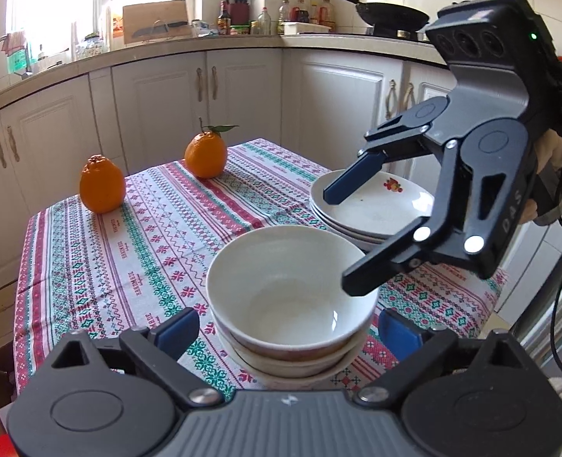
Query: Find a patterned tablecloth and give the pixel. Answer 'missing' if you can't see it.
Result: <137, 234>
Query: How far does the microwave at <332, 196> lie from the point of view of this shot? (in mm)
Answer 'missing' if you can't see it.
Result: missing
